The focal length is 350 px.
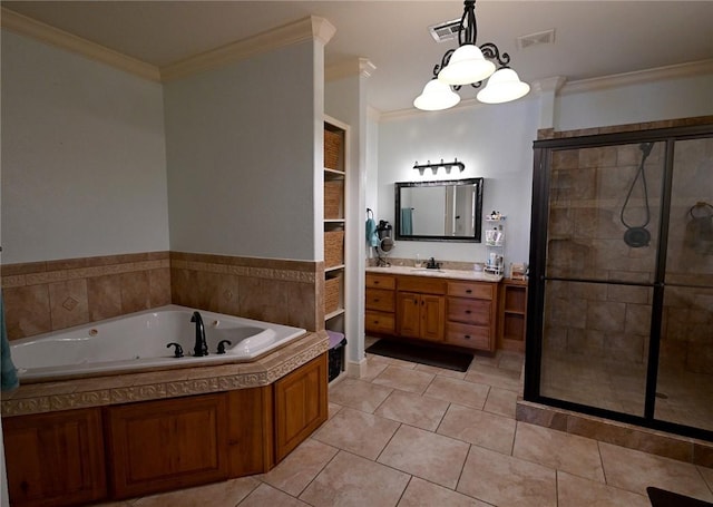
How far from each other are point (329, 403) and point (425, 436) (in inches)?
30.2

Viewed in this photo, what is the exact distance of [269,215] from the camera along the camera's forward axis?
260 centimetres

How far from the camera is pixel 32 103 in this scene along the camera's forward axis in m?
2.33

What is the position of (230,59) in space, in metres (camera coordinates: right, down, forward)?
(-0.97, -1.49, 2.65)

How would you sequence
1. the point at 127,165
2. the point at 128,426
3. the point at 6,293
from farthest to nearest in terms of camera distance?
the point at 127,165 > the point at 6,293 > the point at 128,426

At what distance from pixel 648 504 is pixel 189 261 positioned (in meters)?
3.44

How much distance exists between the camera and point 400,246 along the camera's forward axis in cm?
428

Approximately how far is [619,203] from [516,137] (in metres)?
1.43

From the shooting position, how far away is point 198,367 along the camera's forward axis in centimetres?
194

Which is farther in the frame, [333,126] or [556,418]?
[333,126]

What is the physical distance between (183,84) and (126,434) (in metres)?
2.64

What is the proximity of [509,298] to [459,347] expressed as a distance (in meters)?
0.74

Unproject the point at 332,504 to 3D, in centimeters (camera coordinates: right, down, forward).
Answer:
(-12, 128, 177)

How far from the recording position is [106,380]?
1.79 m

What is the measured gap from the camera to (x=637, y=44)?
250 cm

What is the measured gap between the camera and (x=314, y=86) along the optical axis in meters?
2.34

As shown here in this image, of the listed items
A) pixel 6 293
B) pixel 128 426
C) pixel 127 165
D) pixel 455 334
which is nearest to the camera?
pixel 128 426

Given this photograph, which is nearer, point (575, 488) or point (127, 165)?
point (575, 488)

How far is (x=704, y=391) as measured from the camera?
249cm

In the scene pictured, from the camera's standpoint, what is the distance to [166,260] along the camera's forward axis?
3.16m

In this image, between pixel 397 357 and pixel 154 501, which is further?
pixel 397 357

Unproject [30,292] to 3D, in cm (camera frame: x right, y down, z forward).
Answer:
(-222, 27, 236)

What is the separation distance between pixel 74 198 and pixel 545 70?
154 inches
